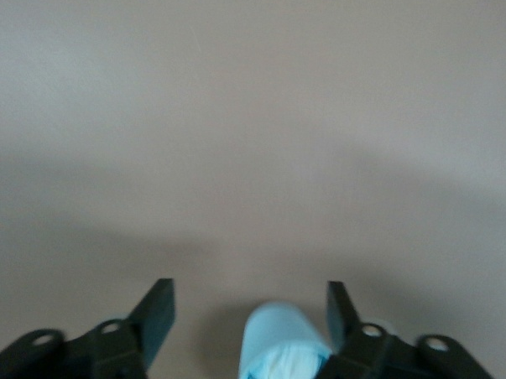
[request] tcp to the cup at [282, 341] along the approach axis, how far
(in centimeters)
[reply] ~5.5 cm.
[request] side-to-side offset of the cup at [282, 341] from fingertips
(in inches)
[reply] Right by 0.7 in.
